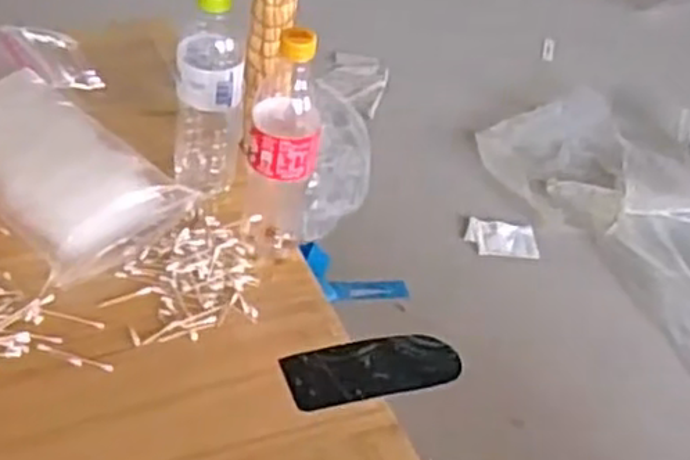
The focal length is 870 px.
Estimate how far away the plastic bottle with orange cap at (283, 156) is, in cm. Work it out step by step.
Edge pixels: (295, 27), (270, 253)
Physical size: about 20.7 cm
Apparent size = sqrt((295 - 270)^2 + (253 - 27)^2) = 227 px
Depth = focal length * physical size / apparent size = 870 * 20.7 / 227 = 79.3 cm
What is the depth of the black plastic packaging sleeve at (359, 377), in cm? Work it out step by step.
Edge pixels: (287, 386), (457, 353)
Physical size: about 15.7 cm
Apparent size = sqrt((457 - 287)^2 + (386 - 353)^2) = 173 px
Depth = focal length * physical size / apparent size = 870 * 15.7 / 173 = 79.0 cm
